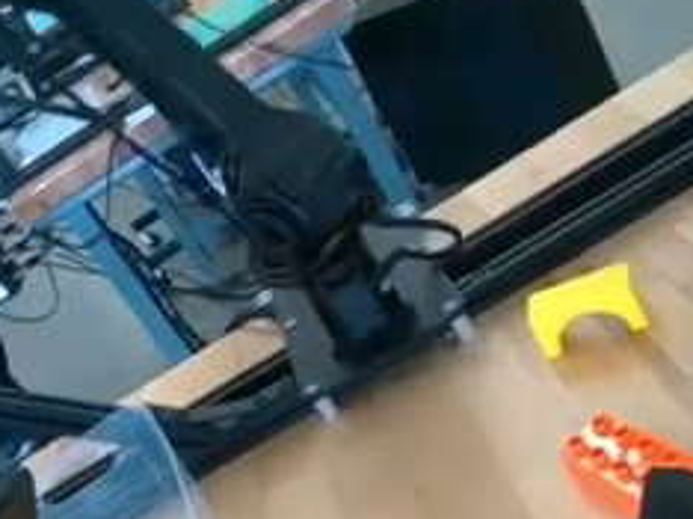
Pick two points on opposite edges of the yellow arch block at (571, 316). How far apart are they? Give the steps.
Actual span ≈ 6.2 cm
Edge pixels: (530, 330), (634, 295)
Apparent span = √((634 − 530)² + (330 − 295)²) = 110 px
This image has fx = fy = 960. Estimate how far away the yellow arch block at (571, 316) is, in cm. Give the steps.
Distance = focal length × actual span ÷ apparent span = 960 × 6.2 ÷ 110 = 54.1 cm
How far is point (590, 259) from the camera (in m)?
0.64
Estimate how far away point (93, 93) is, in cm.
201.0
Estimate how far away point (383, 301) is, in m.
0.67
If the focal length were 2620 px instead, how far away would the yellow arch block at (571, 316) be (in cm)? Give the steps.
Distance = focal length × actual span ÷ apparent span = 2620 × 6.2 ÷ 110 = 147.7 cm
